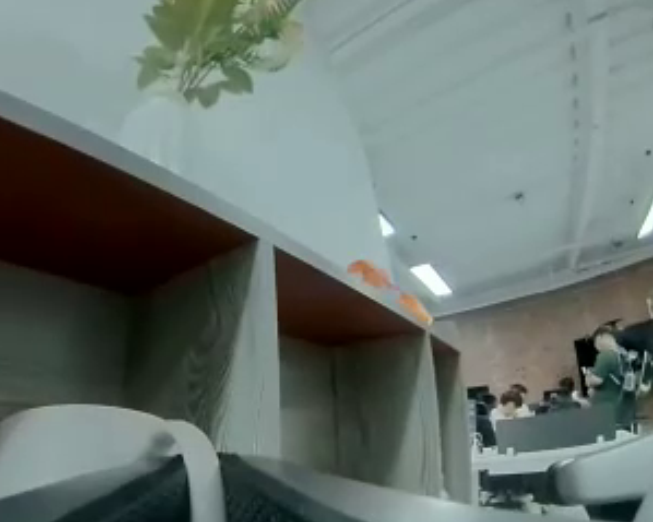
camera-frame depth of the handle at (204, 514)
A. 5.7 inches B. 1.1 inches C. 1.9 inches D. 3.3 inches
D

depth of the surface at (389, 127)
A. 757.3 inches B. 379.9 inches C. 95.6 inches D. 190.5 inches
C

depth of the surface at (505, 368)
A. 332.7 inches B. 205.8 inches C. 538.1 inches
B

